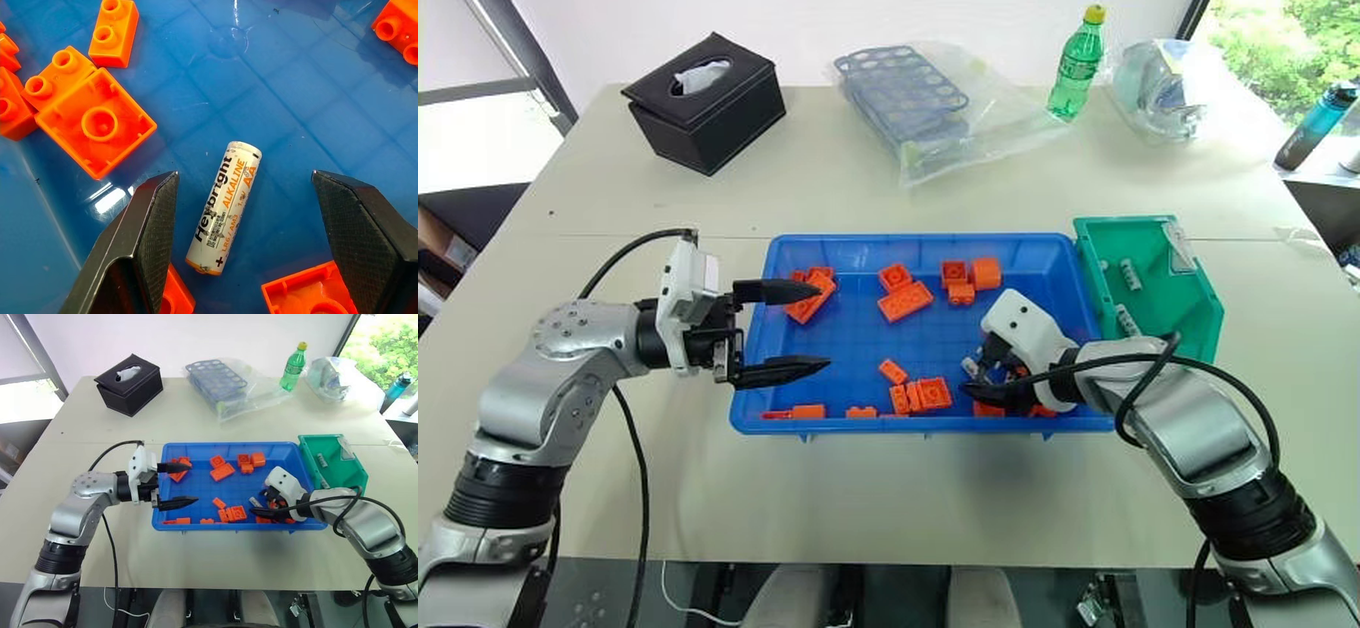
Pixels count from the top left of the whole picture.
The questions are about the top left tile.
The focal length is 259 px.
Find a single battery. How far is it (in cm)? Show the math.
Position in the image: (224, 208)
Edges: (200, 273), (247, 143)
Size in pixels = √((247 - 200)² + (273 - 143)²) = 138 px
True size ≈ 5.4 cm
Distance from the camera = focal length × true size / size in pixels = 259 × 5.4 / 138 = 10.1 cm
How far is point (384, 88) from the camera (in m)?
0.13
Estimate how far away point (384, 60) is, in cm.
13.2
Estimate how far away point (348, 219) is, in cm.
7.6
